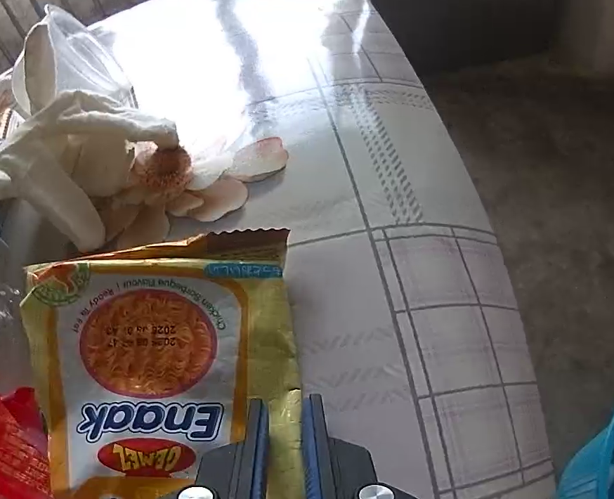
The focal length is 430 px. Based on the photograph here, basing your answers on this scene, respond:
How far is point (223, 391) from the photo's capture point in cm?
11.4

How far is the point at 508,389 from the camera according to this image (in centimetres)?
12.8

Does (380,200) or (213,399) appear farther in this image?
(380,200)

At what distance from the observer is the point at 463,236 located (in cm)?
16.4

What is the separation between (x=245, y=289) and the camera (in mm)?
130

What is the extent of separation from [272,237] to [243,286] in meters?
0.02

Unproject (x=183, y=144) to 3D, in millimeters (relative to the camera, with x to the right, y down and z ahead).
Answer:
(-62, -55, 210)

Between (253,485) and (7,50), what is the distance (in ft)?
8.66

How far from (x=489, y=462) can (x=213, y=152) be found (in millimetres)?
175

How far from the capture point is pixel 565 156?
31.04 inches

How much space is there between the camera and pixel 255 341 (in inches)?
4.88

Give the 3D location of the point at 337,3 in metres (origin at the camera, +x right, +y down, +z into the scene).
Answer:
(0.024, -0.185, 0.287)

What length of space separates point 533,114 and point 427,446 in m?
0.98

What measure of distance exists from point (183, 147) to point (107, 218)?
5.2 cm

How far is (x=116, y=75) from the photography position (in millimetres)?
260

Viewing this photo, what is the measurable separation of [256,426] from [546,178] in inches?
33.32

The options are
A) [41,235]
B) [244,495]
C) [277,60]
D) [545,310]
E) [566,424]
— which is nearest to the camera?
[244,495]

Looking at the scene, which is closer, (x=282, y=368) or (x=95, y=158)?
(x=282, y=368)

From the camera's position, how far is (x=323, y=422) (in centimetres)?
10.0

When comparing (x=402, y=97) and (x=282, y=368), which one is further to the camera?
(x=402, y=97)

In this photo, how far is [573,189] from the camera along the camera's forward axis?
736 millimetres

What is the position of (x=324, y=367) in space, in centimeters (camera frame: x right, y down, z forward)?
(0.6, 3.7, 13.2)

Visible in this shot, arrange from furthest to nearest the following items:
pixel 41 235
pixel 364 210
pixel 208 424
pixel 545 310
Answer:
1. pixel 545 310
2. pixel 41 235
3. pixel 364 210
4. pixel 208 424
